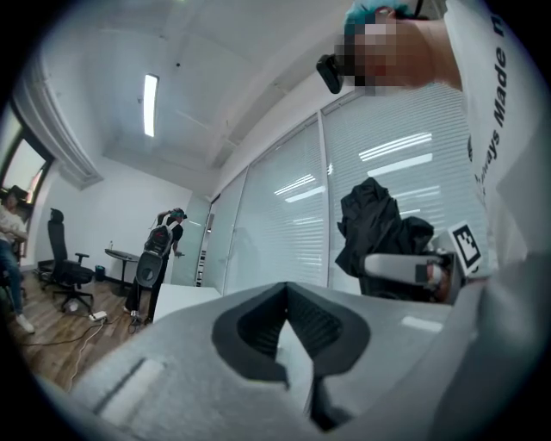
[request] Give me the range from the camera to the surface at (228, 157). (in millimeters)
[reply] Seen from the camera, the surface at (228, 157) lies at a depth of 3162 mm.
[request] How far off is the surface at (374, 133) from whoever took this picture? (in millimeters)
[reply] The surface at (374, 133) has a depth from the camera of 579 mm.
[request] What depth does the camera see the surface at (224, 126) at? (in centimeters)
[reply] The surface at (224, 126) sits 217.0 cm from the camera.
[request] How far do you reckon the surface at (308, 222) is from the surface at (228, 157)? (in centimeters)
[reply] Measured point to point, the surface at (308, 222) and the surface at (228, 157) are 329.9 cm apart.
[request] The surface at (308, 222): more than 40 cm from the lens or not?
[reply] yes
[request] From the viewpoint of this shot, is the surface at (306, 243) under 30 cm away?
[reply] no
